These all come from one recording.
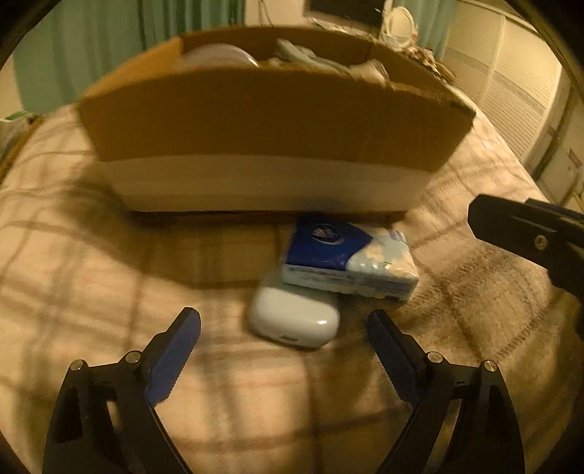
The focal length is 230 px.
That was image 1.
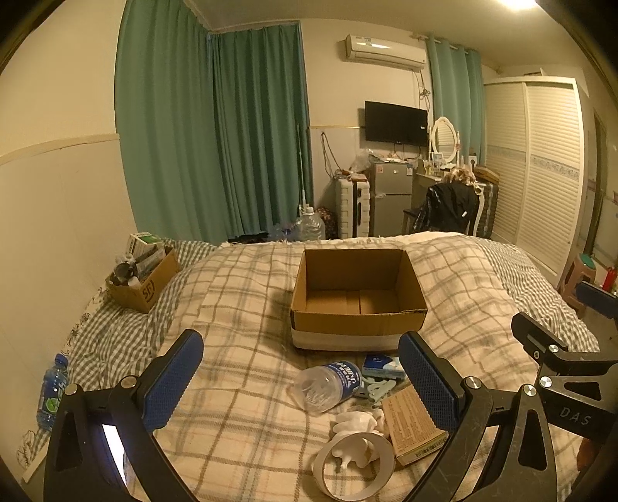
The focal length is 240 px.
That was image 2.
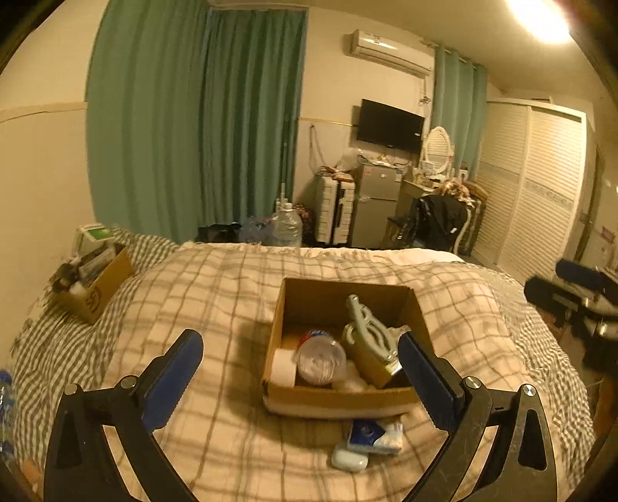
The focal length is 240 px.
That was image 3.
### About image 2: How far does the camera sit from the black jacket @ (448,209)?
About 133 cm.

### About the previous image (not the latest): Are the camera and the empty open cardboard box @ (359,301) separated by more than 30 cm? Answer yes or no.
Yes.

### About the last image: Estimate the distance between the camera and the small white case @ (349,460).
Roughly 22 cm from the viewpoint.

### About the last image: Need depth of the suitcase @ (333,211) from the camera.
It's 199 cm away.

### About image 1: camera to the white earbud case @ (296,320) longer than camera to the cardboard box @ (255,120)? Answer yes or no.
Yes.

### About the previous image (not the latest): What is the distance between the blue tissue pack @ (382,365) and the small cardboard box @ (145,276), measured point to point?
I'd say 61 cm.

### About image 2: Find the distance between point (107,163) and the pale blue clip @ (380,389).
104 cm

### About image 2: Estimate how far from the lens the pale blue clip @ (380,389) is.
Around 29 cm.

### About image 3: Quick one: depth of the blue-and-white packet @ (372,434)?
Estimated at 24 cm.

